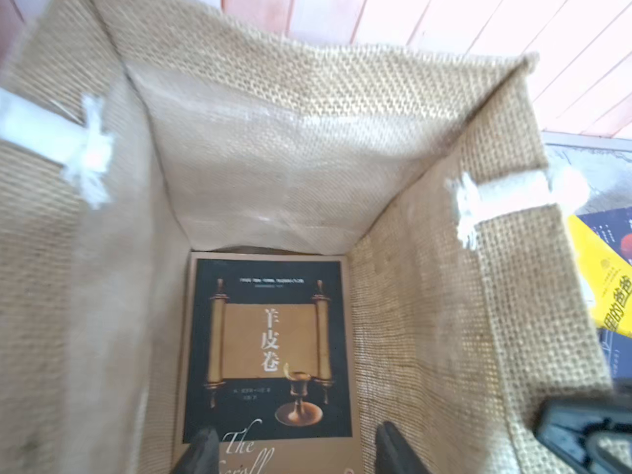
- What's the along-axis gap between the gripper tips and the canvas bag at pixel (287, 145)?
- 9.0cm
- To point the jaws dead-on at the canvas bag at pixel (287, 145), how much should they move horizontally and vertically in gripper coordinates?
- 0.4cm to the left, 6.1cm up
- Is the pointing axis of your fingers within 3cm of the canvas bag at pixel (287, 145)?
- no
